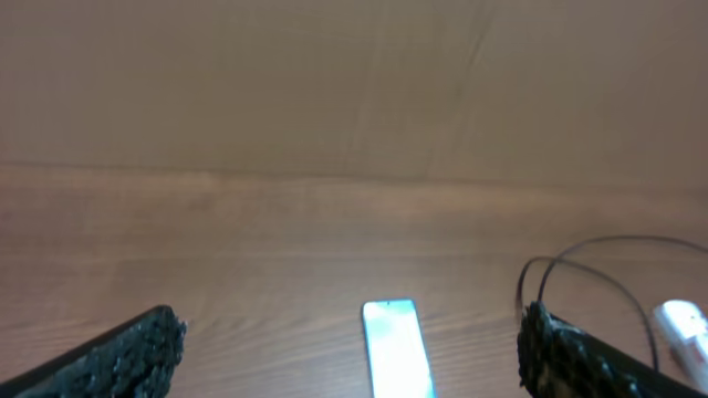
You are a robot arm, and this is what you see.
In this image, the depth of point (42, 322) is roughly 17.0 in.
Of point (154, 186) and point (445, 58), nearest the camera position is point (445, 58).
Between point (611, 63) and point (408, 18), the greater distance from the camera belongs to point (611, 63).
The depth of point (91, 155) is 22.5 in.
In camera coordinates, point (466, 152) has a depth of 24.9 in.
